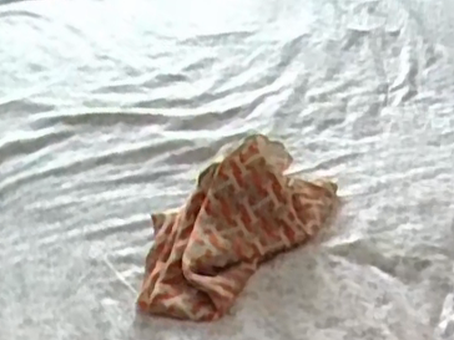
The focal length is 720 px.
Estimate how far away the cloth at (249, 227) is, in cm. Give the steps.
Edge pixels: (141, 312), (299, 176)
Real span: about 21.9 cm
Span in pixels = sqrt((299 - 141)^2 + (312 - 176)^2) = 208 px
Depth = focal length * real span / span in pixels = 720 * 21.9 / 208 = 75.8 cm
